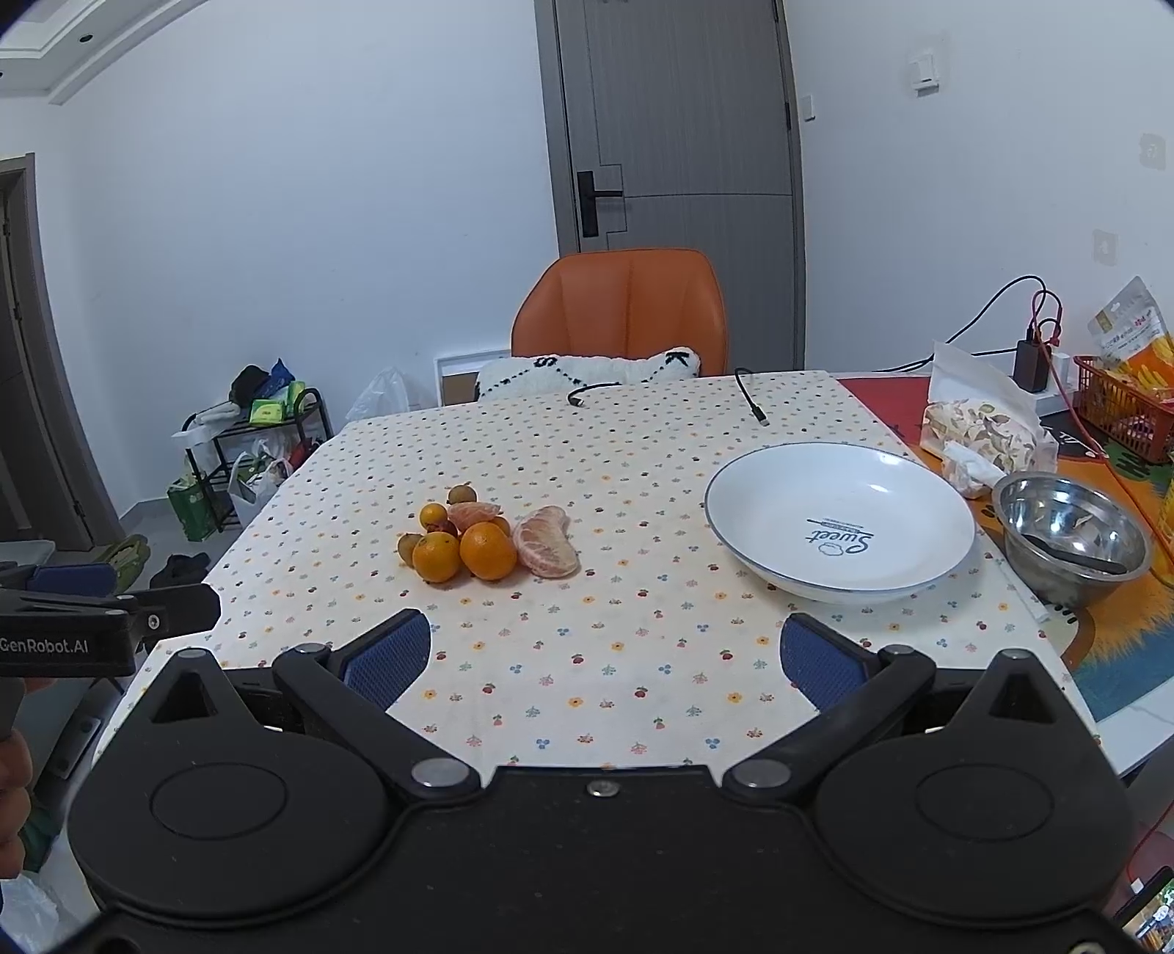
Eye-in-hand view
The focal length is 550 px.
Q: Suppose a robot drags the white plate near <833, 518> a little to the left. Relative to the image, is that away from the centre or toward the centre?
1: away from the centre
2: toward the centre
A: 2
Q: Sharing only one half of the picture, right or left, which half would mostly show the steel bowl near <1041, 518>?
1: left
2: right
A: 2
